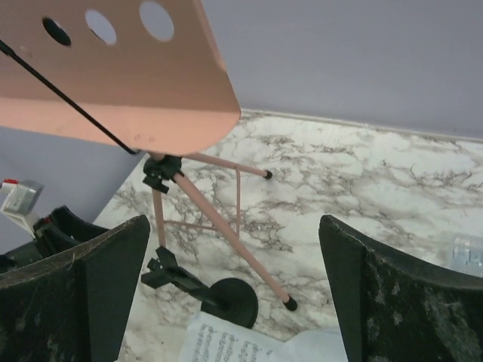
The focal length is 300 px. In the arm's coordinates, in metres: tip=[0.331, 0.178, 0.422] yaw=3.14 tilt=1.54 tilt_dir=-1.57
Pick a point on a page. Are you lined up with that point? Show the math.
Page: at (213, 339)
Spot straight below the gripper: (329, 349)
Error right in the picture ~ -0.191 m
Error up in the picture ~ 0.028 m
Picture right, in the arm's axes = (cos(yaw), sin(yaw)) = (cos(3.14), sin(3.14)) = (-1.000, 0.002)
Picture up, in the arm's axes = (-sin(yaw), cos(yaw)) = (-0.002, -1.000)
Move = error right * picture right + error up * picture up = -0.191 * (-1.000, 0.002) + 0.028 * (-0.002, -1.000) = (0.191, -0.028) m
Target = tip + move = (0.331, 0.178) + (0.191, -0.028) = (0.522, 0.150) m
Distance to move = sqrt(0.191**2 + (-0.028)**2) = 0.193 m
Lined up (within 0.02 m)? 0.193 >= 0.02, so no
